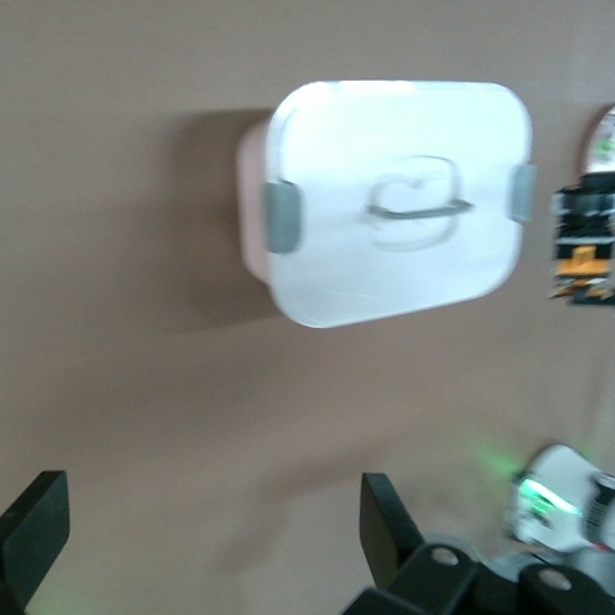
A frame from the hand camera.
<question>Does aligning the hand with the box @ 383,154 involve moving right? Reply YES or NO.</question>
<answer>YES</answer>
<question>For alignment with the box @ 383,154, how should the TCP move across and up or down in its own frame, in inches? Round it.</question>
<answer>right 6; up 8</answer>
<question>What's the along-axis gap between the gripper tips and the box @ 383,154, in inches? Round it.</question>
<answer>14</answer>
